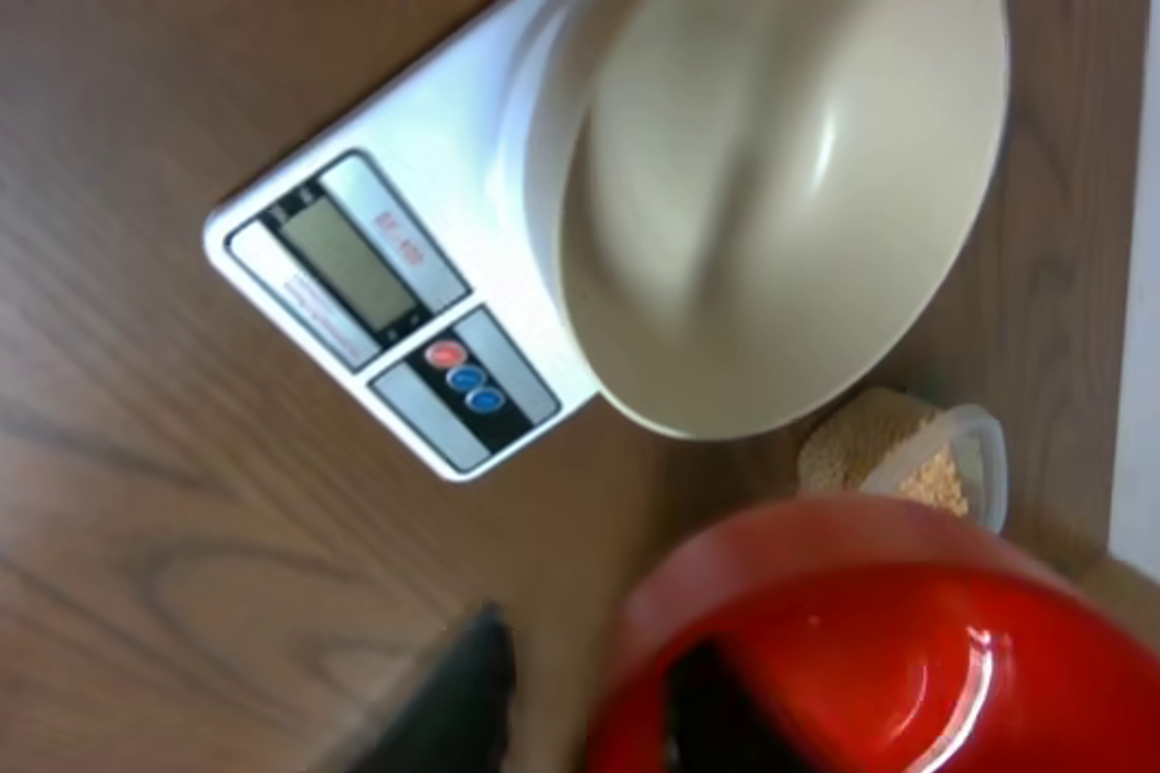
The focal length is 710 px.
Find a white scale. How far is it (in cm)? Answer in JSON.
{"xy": [370, 241], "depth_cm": 24.4}
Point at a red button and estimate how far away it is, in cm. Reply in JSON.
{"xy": [447, 353], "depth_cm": 28.0}
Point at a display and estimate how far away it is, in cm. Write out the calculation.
Position in the image: (316, 231)
Opposite edges: (300, 211), (395, 320)
Apparent size = √((395 - 300)² + (320 - 211)²) = 145 px
Physical size ≈ 5.0 cm
Distance from the camera = focal length × physical size / apparent size = 710 × 5.0 / 145 = 24.5 cm
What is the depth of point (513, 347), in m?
0.290
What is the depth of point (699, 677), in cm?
7.3
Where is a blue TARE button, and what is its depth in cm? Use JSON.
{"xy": [486, 401], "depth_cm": 30.0}
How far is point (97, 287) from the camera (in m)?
0.230
